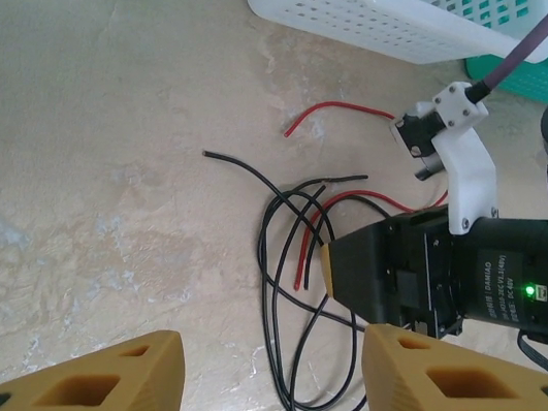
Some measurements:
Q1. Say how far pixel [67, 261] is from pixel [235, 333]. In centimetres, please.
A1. 11.4

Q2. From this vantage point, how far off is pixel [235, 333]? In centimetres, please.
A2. 26.7

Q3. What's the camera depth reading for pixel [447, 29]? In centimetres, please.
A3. 25.2

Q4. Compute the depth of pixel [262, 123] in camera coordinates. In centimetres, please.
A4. 29.6

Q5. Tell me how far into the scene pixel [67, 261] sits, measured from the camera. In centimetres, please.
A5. 22.1

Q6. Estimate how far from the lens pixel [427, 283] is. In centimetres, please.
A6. 19.6

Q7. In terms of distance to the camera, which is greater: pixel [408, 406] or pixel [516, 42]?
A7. pixel [516, 42]

